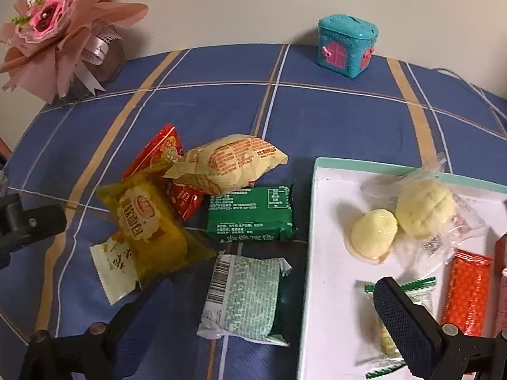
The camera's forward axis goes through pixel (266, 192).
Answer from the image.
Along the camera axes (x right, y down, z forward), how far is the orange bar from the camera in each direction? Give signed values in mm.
183, 78, 159
